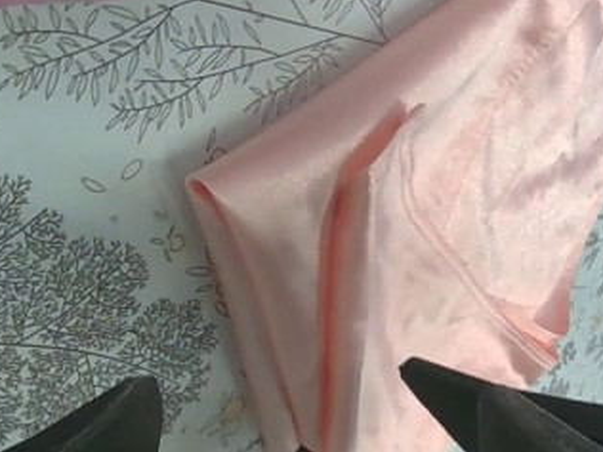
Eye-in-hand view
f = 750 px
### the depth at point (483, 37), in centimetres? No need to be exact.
Point (483, 37) sits about 27 centimetres away.

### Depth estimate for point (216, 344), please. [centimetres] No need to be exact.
Approximately 25 centimetres.

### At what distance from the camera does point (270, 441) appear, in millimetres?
That's 292 millimetres.

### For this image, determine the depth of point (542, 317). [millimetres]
The camera is 453 millimetres from point (542, 317).

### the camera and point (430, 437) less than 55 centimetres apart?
yes

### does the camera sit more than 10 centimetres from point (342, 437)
yes

